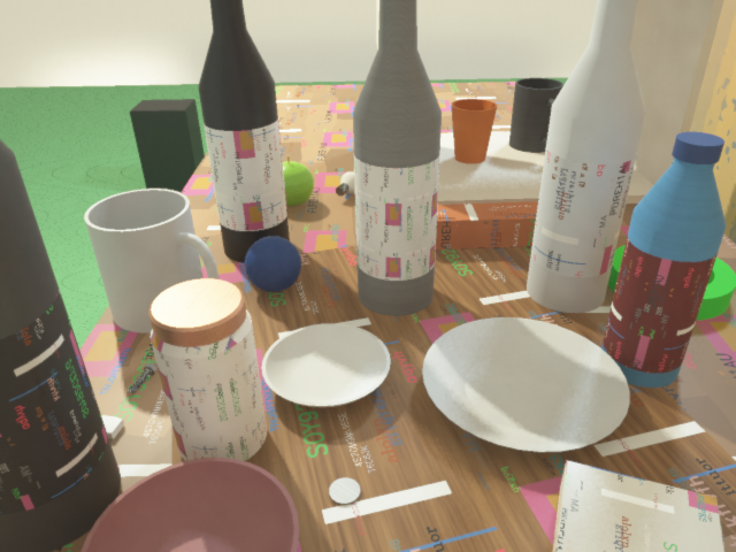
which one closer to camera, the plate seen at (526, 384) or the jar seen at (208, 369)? the jar
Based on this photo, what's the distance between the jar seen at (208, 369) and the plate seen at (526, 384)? 26 centimetres
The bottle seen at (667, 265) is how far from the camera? 44 centimetres
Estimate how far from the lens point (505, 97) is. 124 centimetres
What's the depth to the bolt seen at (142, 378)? 50 centimetres
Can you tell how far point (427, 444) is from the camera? 44 centimetres
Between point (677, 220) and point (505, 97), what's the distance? 88 centimetres
